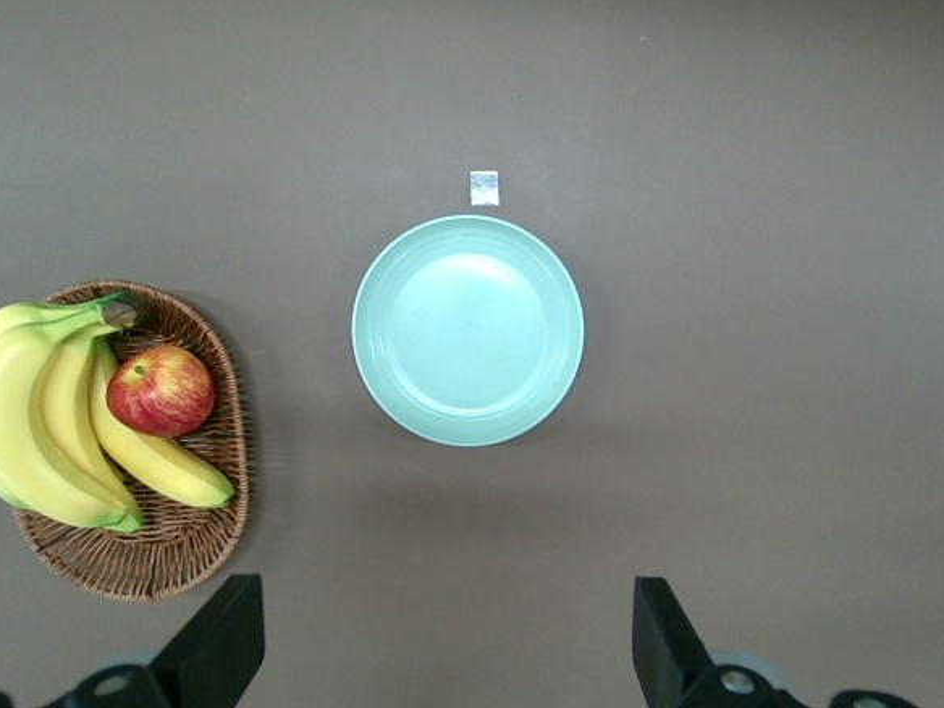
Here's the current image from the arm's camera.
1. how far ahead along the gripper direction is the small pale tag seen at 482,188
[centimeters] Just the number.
39.8
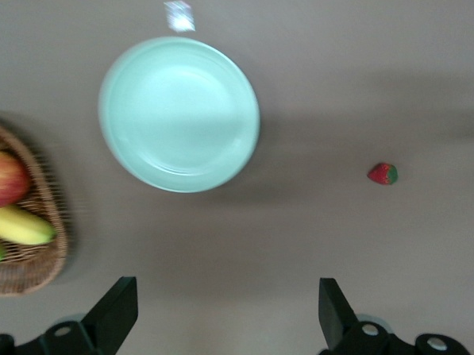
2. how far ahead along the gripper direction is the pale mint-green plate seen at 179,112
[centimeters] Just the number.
25.6
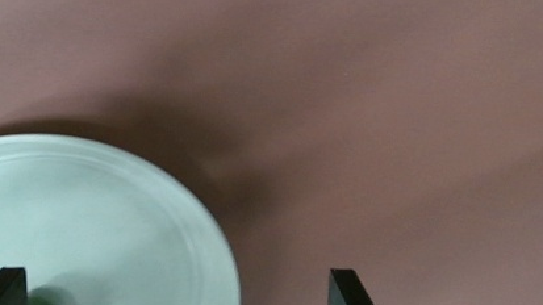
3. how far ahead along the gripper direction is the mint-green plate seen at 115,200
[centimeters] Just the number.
9.8
